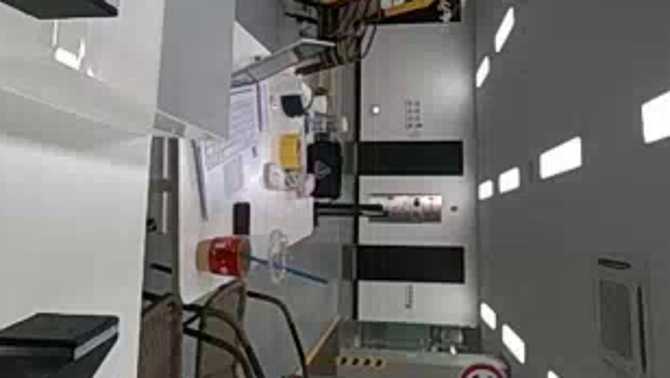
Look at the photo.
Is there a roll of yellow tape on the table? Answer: Yes, there is a yellow roll that looks like tape on the table.
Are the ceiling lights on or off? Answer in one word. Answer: On
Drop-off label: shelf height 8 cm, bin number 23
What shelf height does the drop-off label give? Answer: 8 cm
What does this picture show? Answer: It shows a sideways view of an indoor workspace with a white table holding papers, a drink cup with a straw and other small items, with chairs nearby and lit ceiling panels.
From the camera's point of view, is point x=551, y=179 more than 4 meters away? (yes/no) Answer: Yes.
